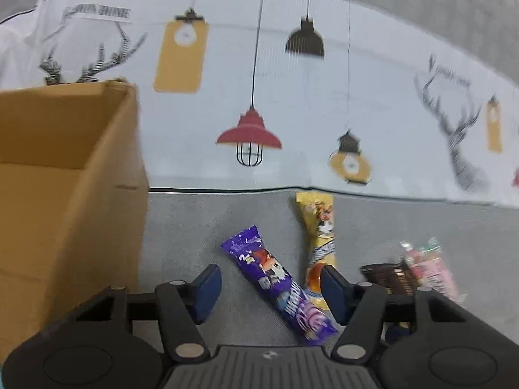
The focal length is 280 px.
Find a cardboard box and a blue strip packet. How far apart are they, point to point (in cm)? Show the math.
Cardboard box: at (67, 185), depth ≈ 22.4 cm
Blue strip packet: at (260, 267), depth ≈ 22.3 cm
Offset in the image plane ≈ 21.2 cm
Depth offset = 22.4 - 22.3 = 0.1 cm
Straight-line distance = √(offset in the image plane² + depth offset²) = √(21.2² + 0.1²) = 21.2 cm
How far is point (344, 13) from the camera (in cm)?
33.5
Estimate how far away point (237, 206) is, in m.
0.29
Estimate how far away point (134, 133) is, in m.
0.20
